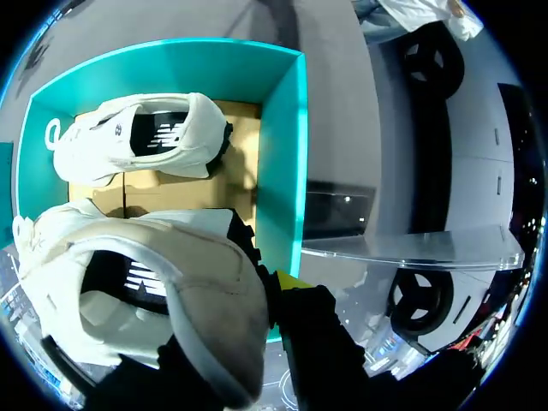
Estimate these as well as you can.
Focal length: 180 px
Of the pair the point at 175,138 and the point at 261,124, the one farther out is the point at 261,124.
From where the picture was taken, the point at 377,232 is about 14.8 inches away.
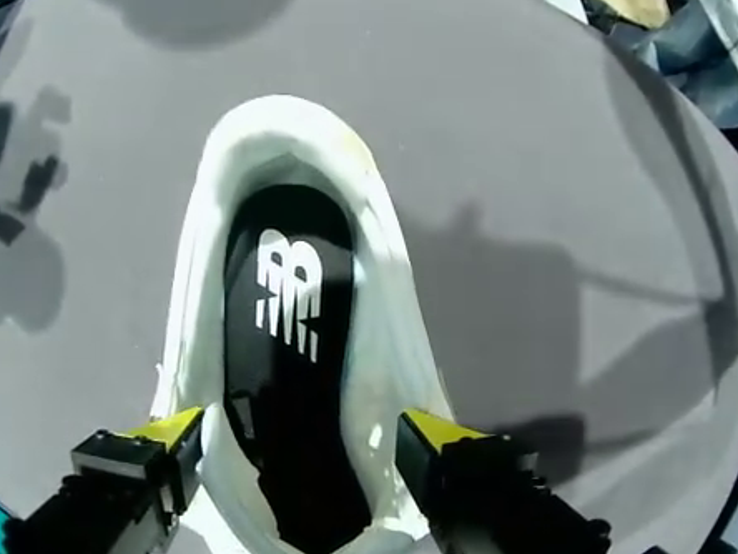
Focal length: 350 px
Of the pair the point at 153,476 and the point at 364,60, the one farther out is the point at 364,60.
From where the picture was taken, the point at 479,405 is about 8.1 inches away.
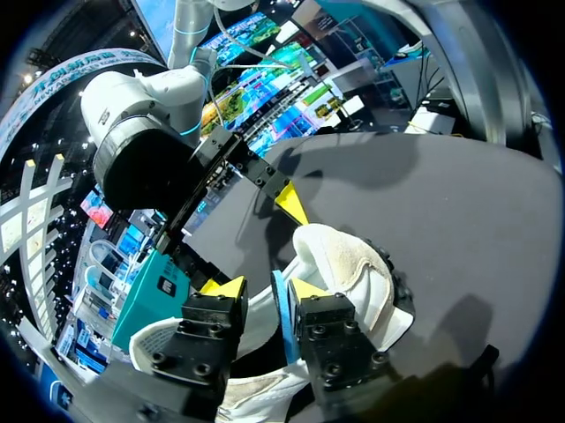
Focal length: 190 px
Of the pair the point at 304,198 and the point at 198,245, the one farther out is the point at 198,245.
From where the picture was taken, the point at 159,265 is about 17.5 inches away.
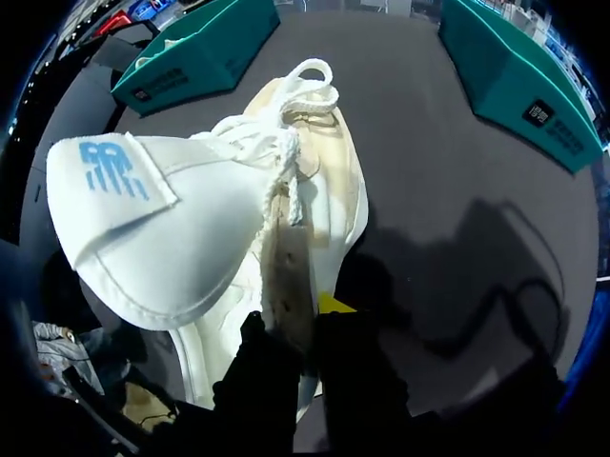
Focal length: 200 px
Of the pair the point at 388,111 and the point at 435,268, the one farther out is the point at 388,111.
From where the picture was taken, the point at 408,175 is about 8.2 inches away.
